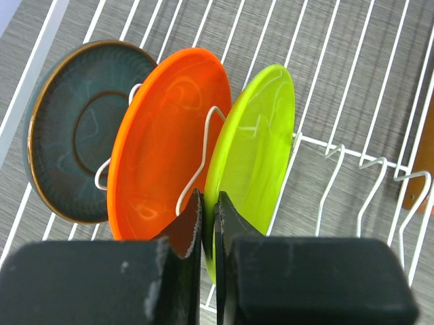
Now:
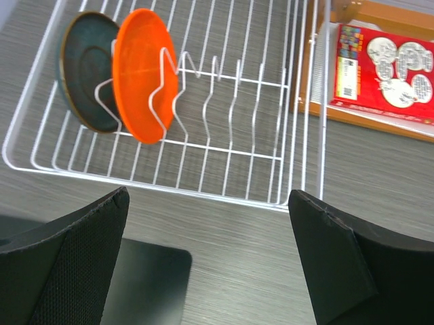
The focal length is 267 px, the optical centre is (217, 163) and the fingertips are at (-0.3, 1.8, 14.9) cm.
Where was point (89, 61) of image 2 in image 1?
[94, 115]
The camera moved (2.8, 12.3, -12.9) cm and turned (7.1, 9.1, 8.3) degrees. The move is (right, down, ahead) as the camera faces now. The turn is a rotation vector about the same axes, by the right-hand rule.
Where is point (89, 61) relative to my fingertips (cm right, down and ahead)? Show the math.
Same point in image 1: (94, 115)
Lens distortion: small
Corrected for the turn = (94, 115) rotated by (-7.1, -9.1, -8.3) degrees = (36, 169)
Shift in y = 169 - 61 = 108 px
Pixels from centre = 169 - 163 = 6 px
Depth = (focal length * move down - pixels from centre * move ahead) / shift = (267 * 12.3 - 6 * (-12.9)) / 108 = (3284.1 - (-77.4)) / 108 = 3361.5 / 108 = 31.1 cm
Right of the camera: about -15.1 cm
Down from the camera: about -12.1 cm
Offset = (right, down, depth) - fingertips = (-15.1, -12.1, 31.1) - (-0.3, 1.8, 14.9) = (-14.8, -13.9, 16.2) cm
Between the fingers? no
